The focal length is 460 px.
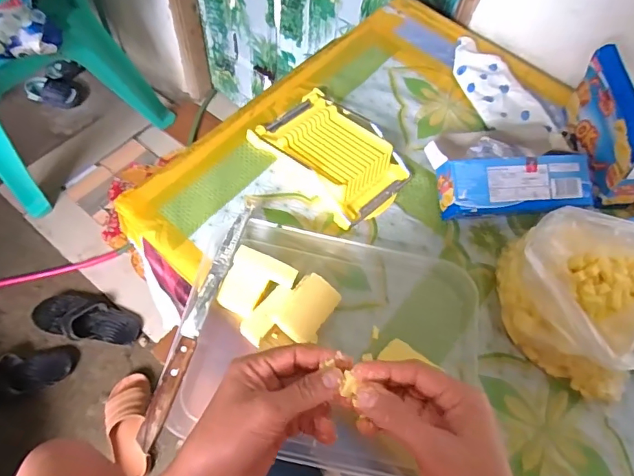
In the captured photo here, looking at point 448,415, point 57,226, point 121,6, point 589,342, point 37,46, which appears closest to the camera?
point 448,415

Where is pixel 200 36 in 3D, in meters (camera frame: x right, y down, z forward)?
(-0.362, -0.625, 1.442)

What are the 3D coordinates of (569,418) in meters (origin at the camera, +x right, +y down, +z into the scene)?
(0.263, 0.188, 0.484)

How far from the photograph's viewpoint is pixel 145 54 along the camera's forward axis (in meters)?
1.676

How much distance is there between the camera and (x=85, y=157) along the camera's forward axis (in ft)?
4.918

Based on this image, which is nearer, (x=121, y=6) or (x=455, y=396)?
(x=455, y=396)

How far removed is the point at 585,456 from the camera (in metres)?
0.475

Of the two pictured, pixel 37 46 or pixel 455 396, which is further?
pixel 37 46

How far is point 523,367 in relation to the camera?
0.507 m

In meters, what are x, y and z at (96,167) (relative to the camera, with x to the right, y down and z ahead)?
(-0.707, -0.225, 1.488)

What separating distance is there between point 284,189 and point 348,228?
98 mm

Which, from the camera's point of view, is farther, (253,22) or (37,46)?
(253,22)

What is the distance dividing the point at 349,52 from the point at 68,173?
111.4 cm

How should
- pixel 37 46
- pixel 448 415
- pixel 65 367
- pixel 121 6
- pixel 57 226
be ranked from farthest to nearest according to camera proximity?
pixel 121 6 > pixel 57 226 > pixel 65 367 > pixel 37 46 > pixel 448 415

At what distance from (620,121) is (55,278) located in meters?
1.361

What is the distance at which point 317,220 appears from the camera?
0.575m

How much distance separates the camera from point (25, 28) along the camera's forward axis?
3.417 ft

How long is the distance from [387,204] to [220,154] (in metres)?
0.227

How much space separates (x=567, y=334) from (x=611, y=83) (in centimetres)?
34.8

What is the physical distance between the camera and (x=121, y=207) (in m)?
0.555

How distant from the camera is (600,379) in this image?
485 millimetres

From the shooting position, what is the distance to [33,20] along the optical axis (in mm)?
1053

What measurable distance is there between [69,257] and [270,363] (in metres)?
1.252
